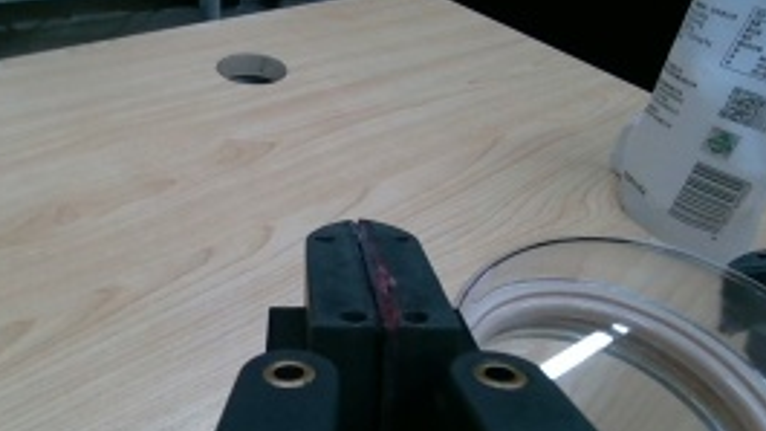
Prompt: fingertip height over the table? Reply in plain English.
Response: The drop is 11.8 cm.

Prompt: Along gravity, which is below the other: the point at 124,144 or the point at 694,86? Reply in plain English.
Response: It's the point at 124,144.

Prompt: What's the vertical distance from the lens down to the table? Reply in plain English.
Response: It's 19.6 cm up.

